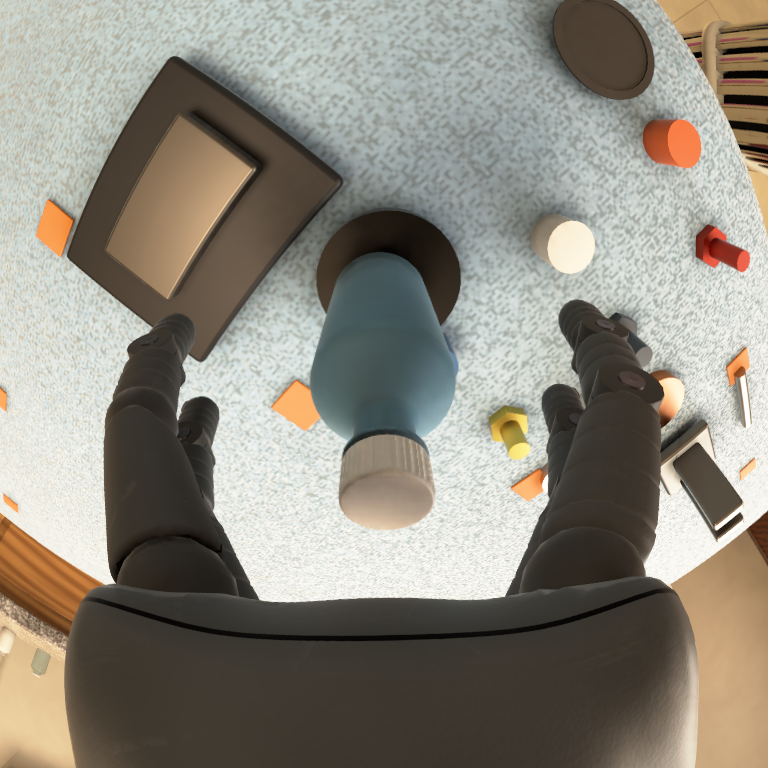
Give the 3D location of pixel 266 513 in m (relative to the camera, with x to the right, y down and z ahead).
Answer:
(-0.126, 0.138, 0.373)

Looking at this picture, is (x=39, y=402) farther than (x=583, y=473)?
Yes

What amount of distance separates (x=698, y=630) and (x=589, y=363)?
267.3cm

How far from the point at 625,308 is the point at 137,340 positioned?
312 mm

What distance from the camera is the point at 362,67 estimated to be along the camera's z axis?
16.4 cm

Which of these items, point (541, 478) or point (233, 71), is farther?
point (541, 478)

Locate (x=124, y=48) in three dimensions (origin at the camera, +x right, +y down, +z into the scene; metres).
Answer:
(-0.173, -0.223, 0.134)

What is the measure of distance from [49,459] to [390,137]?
1.682 feet

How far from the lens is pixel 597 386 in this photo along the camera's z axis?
7.6 centimetres

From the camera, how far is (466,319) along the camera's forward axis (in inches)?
10.13

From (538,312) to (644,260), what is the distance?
10.0 cm

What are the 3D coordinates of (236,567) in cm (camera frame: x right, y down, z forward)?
(-3.7, 4.6, 8.2)

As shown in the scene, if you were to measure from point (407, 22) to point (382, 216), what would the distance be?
128mm

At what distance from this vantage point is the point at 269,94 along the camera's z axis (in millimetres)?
171

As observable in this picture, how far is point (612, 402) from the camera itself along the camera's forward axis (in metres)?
0.067

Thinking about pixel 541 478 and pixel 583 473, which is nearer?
pixel 583 473

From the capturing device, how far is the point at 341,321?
0.447 ft

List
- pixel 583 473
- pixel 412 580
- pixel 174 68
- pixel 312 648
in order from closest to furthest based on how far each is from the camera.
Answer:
pixel 312 648 → pixel 583 473 → pixel 174 68 → pixel 412 580

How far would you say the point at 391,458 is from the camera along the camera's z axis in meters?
0.093

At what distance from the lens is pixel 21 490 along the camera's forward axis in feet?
1.250

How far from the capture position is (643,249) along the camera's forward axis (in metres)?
0.224

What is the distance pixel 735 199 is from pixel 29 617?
1643 mm

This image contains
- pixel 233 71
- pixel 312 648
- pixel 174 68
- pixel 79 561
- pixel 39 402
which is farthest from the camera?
pixel 79 561
